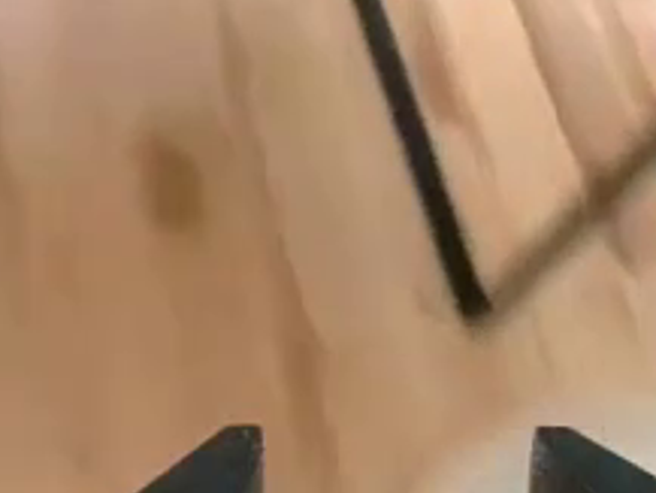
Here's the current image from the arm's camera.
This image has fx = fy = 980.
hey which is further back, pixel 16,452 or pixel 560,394 pixel 560,394
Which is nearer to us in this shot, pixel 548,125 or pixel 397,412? pixel 397,412
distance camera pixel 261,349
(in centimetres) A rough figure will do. 28 centimeters
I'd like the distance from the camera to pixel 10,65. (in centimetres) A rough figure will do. 30 centimeters
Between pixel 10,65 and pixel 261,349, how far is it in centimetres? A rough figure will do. 12 centimeters
